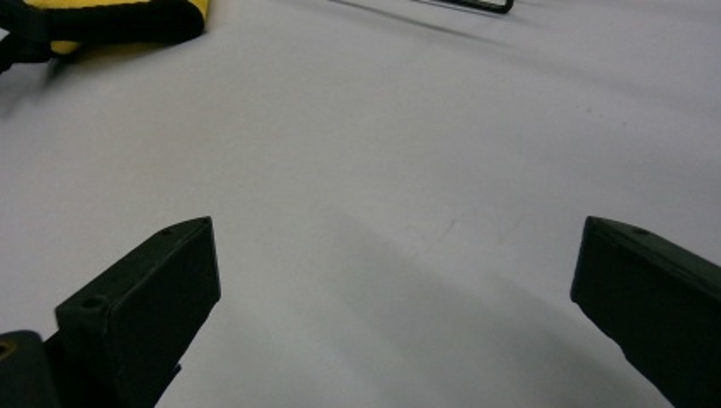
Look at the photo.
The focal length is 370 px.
Give me the range from the camera to the point at 194,257. A rough figure will do. Say it as you would aloud. Eight centimetres
Nearer to camera: the point at 529,364, or the cloth at 111,21? The point at 529,364
Work out how far the point at 58,140 is from the camera's viewpoint. A rough figure will do. Say it as you would aloud. Twenty-five centimetres
8.2 centimetres — is the point at 458,174 closer than that to the camera? (yes/no) No
What's the range from the camera to the point at 157,121? A rough figure will do. Say it as you would aloud. Twenty-three centimetres
By what amount is the point at 626,85 deeper than the point at 174,293? A rough figure will do. Say it as you would aloud. Nine centimetres
